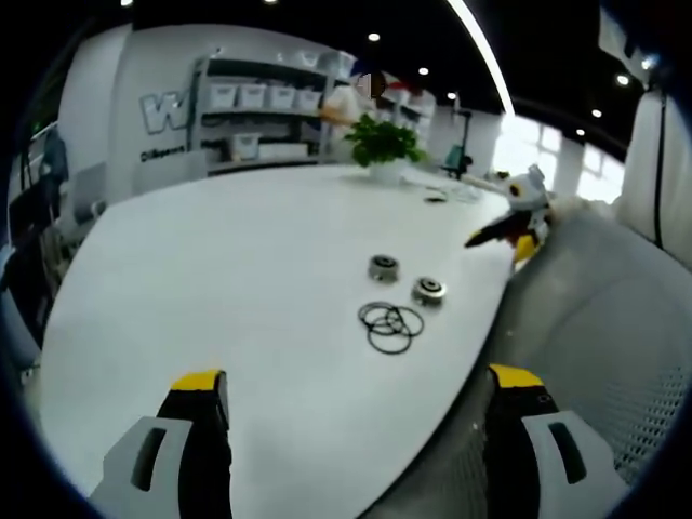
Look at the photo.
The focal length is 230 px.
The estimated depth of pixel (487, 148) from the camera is 393.9cm.
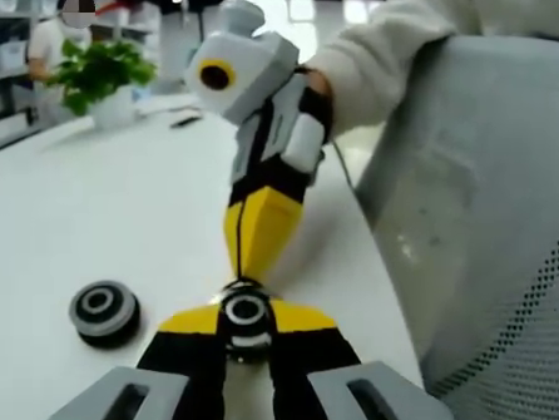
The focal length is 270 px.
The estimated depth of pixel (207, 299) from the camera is 15.7cm.
